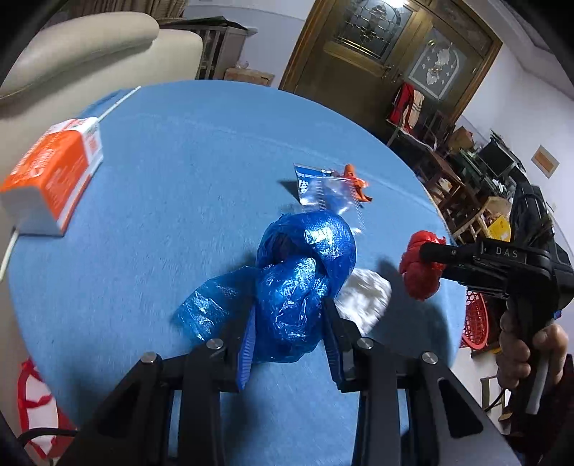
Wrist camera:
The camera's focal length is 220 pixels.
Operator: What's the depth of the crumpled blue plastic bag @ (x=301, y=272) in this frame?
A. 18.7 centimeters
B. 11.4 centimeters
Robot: B
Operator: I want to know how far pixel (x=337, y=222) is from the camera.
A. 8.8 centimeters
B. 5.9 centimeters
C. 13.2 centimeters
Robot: C
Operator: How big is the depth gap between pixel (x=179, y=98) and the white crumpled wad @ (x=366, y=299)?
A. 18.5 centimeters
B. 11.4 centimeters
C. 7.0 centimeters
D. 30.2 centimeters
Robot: A
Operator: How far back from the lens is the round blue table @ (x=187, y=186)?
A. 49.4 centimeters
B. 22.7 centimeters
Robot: B
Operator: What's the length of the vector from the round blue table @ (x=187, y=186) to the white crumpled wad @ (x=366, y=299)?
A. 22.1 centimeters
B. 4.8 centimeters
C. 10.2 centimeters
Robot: A
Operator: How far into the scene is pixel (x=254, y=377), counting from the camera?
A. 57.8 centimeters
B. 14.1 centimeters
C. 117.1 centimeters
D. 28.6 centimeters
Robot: B
